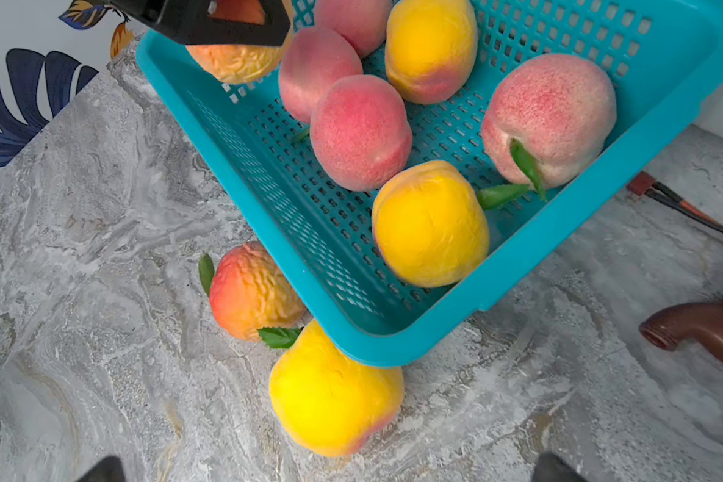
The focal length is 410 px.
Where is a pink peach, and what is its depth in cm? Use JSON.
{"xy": [360, 133], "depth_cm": 28.2}
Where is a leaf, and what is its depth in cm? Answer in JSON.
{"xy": [519, 153], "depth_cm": 26.5}
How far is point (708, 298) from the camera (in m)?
0.251
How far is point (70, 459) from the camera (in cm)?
33.3
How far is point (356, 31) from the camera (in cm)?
36.4
